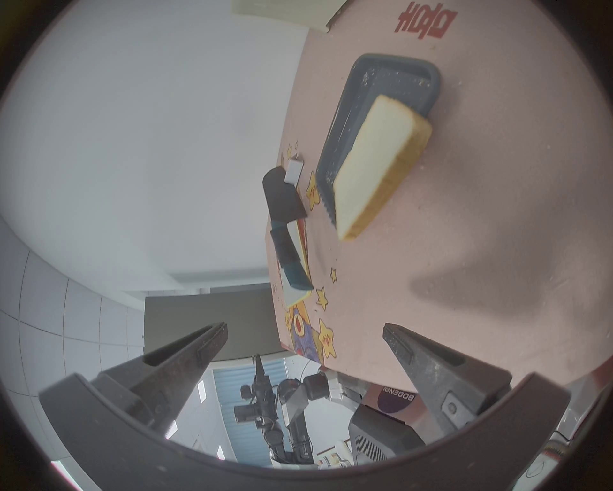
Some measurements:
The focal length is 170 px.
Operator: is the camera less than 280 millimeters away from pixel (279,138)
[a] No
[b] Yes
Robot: a
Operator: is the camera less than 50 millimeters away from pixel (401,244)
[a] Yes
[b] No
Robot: b
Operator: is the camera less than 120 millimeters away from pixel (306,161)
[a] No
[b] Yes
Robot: a
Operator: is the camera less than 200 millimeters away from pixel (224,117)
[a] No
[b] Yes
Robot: a
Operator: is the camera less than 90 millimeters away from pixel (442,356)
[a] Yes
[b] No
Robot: a
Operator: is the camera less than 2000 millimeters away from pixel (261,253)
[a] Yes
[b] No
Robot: a
